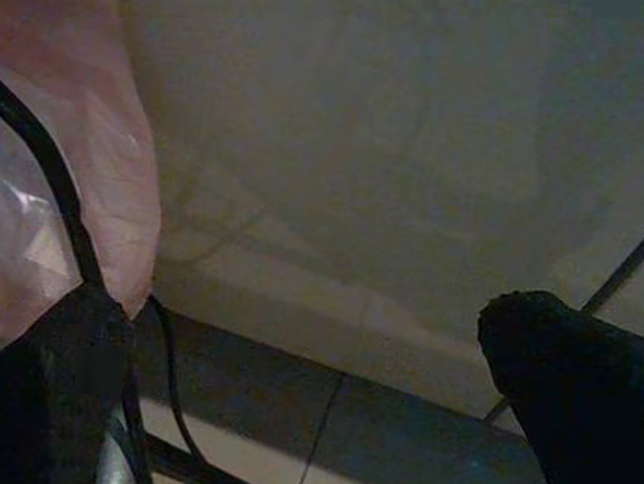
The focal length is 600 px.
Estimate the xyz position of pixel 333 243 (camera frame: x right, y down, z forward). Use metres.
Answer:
(0.007, 0.002, 0.433)

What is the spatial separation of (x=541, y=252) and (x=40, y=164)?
0.894ft

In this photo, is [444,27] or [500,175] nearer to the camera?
[444,27]

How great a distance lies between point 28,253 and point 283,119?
6.94 inches

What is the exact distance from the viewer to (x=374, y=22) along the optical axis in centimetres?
25.0

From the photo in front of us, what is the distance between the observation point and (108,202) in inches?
7.56

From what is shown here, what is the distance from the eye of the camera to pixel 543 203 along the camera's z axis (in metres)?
0.309

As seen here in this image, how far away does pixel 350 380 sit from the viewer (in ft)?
2.064

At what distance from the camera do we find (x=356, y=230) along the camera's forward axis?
15.87 inches

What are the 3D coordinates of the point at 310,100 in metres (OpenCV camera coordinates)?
(-0.006, -0.071, 0.305)

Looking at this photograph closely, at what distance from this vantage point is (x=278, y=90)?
306 millimetres

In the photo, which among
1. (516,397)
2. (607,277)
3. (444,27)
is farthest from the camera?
(607,277)

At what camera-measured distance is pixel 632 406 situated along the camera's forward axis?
2.83 inches

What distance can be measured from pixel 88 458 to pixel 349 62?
0.759ft

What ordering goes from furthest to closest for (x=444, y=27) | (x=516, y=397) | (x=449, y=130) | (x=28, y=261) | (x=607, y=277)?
(x=607, y=277) → (x=449, y=130) → (x=444, y=27) → (x=28, y=261) → (x=516, y=397)

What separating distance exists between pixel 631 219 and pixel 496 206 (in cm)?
6.3

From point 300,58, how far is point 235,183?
0.140m

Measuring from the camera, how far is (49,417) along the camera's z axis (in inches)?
2.61

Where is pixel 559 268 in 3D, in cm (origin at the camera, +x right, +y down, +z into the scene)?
(13.6, 1.6, 35.4)

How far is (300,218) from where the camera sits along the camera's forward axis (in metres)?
0.416

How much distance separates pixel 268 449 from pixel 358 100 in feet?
1.409

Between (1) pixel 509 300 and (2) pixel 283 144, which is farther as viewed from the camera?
(2) pixel 283 144

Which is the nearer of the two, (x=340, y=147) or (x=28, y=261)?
(x=28, y=261)
